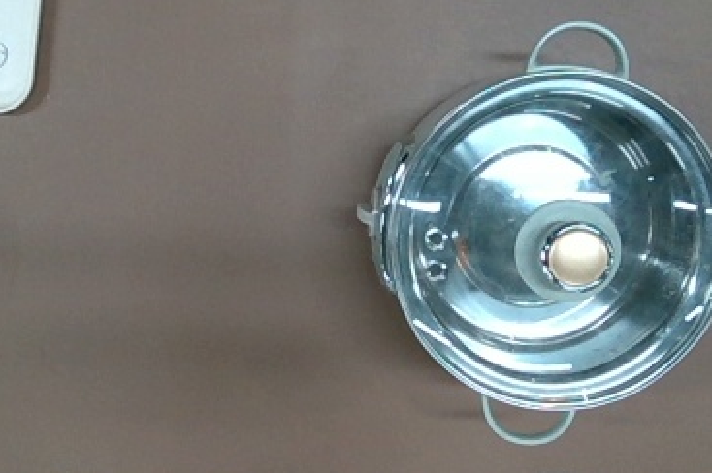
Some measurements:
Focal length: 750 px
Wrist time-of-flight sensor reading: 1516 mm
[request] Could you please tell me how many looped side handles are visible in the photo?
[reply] Two handles
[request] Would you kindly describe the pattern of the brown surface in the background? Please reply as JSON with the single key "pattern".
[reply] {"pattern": "plain"}
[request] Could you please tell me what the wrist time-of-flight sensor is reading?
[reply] 1516 mm
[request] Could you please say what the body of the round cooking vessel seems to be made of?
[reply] It seems to be made of shiny metal, probably stainless steel.
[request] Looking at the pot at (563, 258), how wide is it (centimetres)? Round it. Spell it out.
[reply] twenty-four centimetres
